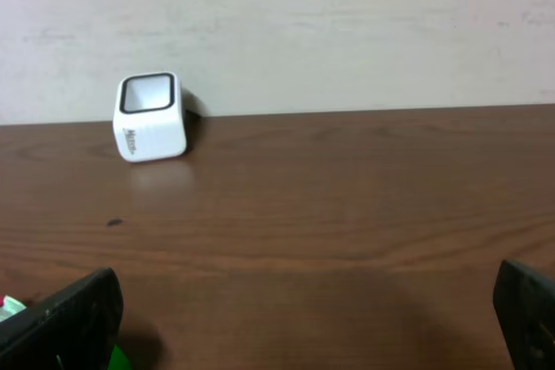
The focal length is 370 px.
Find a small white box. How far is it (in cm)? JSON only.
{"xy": [150, 111], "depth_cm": 47.6}
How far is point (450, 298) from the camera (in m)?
0.29
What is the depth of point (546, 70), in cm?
55.7
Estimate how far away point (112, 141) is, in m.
0.56
